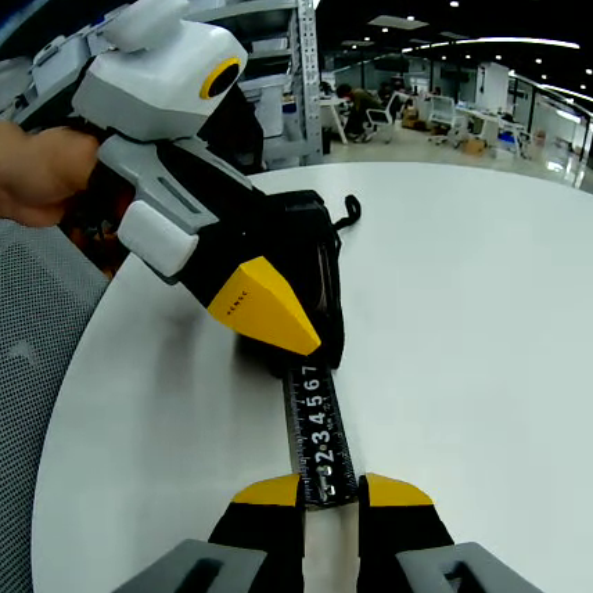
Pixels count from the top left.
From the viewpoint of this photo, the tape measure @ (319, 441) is 5 inches away.
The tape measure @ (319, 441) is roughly 1 inch across.
